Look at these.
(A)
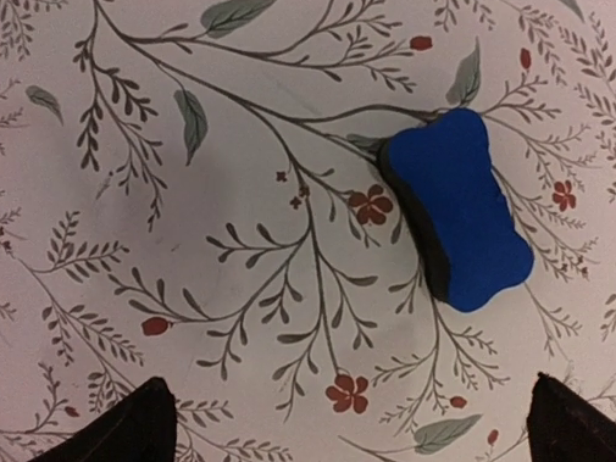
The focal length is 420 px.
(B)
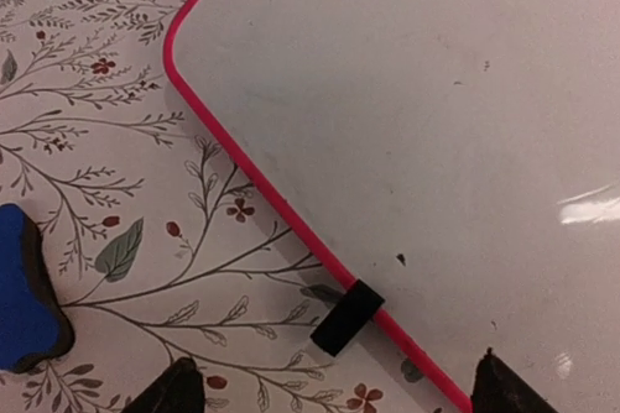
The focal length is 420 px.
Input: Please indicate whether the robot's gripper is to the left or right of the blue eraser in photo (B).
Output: right
